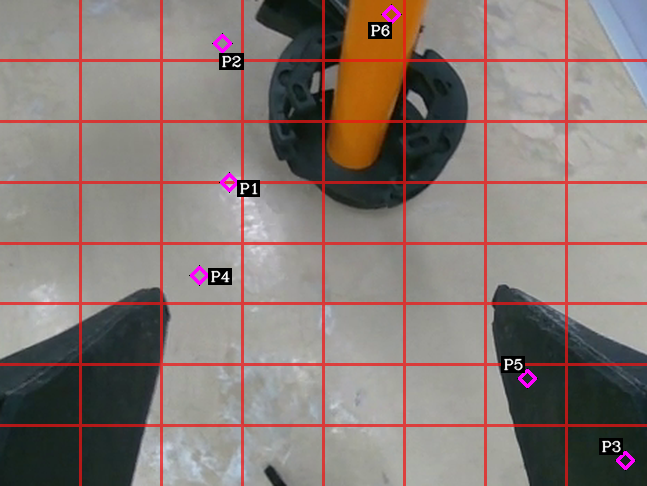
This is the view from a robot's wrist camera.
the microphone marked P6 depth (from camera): 26 cm
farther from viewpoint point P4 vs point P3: point P4
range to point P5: 12 cm
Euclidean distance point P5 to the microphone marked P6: 18 cm
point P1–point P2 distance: 13 cm
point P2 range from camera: 54 cm
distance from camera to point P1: 51 cm
